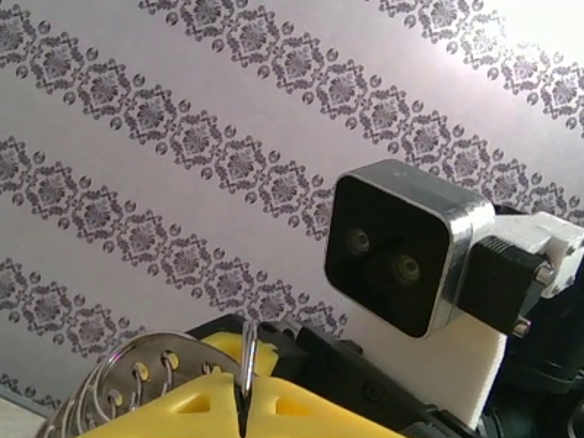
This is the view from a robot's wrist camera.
[request] I'd like the distance from the camera to pixel (x=21, y=180).
[reply] Around 640 millimetres
[request] Is pixel (x=536, y=173) more remote from the camera than pixel (x=373, y=171)?
[reply] Yes
[request] How far does pixel (x=533, y=110) lie from the point of view of this shot?
[reply] Around 712 millimetres
[request] What's the camera's distance to pixel (x=263, y=279)?
[reply] Around 706 millimetres
[request] the depth at pixel (x=419, y=126)?
[reply] Around 695 millimetres
[request] Estimate how far from the lens pixel (x=63, y=246) is.
[reply] Around 662 millimetres
